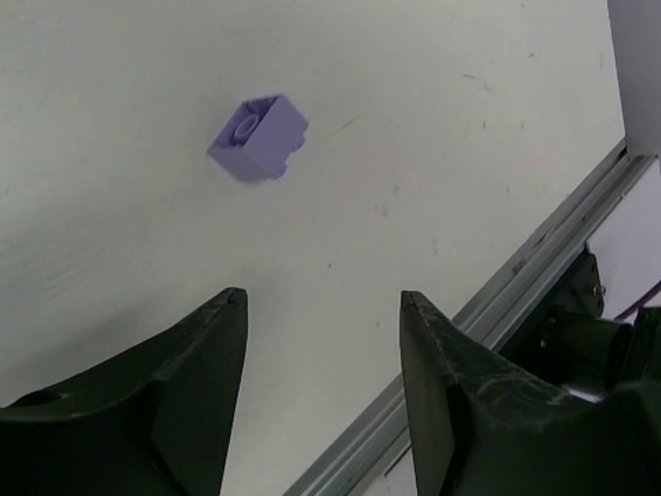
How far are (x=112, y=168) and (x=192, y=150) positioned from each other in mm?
36

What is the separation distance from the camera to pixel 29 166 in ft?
0.641

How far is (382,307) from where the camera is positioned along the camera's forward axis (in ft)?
1.066

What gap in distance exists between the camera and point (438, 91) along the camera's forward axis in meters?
0.340

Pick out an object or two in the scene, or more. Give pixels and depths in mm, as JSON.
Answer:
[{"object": "white table", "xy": [76, 15], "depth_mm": 200}, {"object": "loose lavender brick", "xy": [258, 138], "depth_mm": 221}]

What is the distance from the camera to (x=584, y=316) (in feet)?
1.413

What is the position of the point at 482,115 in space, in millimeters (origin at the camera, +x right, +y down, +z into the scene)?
(106, -93, 373)

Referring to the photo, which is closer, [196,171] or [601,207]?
[196,171]

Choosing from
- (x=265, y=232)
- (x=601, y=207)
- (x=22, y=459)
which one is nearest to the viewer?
(x=22, y=459)

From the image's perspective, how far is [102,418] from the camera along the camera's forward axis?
0.064 m

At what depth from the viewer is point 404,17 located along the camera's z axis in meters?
0.314

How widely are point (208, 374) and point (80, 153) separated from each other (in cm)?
13.4

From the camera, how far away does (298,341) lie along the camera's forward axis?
0.933 feet

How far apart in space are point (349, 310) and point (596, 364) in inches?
8.48

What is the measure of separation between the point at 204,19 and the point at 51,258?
0.118 metres

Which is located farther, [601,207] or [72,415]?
[601,207]

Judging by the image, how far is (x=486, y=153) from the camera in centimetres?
38.0

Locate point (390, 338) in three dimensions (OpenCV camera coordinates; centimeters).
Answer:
(3.7, 5.5, 33.2)
